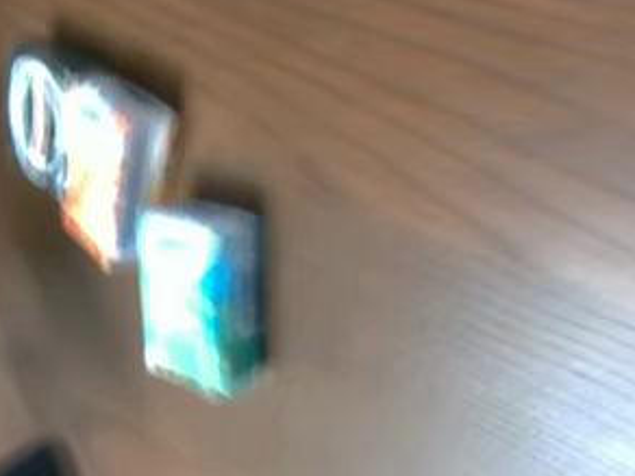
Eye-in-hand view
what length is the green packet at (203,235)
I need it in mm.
80 mm or so.
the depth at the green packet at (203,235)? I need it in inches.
The green packet at (203,235) sits about 10.9 in away.
